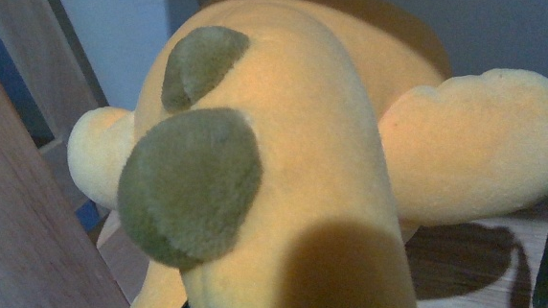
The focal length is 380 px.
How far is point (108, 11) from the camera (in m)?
0.449
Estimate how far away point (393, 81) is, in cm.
11.9
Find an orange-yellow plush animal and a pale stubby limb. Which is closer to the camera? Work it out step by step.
Orange-yellow plush animal: pixel (318, 112), depth ≈ 6.8 cm
Pale stubby limb: pixel (471, 141), depth ≈ 10.4 cm
Compare the depths: 6.8 < 10.4
Closer to the camera: orange-yellow plush animal
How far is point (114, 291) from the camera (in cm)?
19.6
